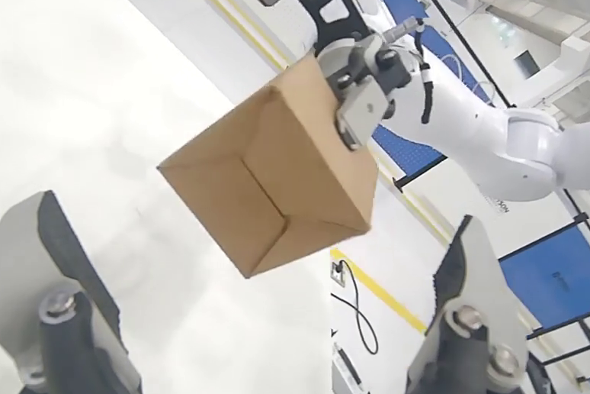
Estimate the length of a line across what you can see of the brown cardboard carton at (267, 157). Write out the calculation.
Real size ~ 7.8 cm
Edges: (232, 109), (332, 245)
Size in the image = sqrt((332 - 232)**2 + (245 - 109)**2) = 169 px
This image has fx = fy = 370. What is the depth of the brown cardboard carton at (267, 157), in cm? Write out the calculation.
Depth = focal length * real size / size in the image = 370 * 7.8 / 169 = 17.1 cm
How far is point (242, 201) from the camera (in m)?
0.19
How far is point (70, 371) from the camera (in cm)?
6.3
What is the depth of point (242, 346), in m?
0.37
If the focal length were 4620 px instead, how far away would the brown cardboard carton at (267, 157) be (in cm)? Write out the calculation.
Depth = focal length * real size / size in the image = 4620 * 7.8 / 169 = 213.2 cm
